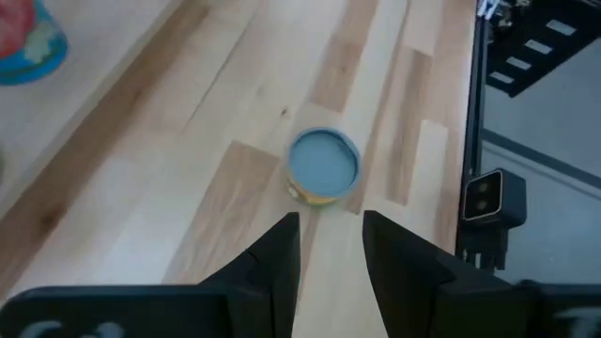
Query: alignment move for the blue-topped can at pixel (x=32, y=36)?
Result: 18.9 cm left, 7.2 cm up
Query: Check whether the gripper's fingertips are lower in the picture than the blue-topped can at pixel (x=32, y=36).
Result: yes
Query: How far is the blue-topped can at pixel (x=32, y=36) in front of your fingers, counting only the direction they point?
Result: roughly 12.0 cm
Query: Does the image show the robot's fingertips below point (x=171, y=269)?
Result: no
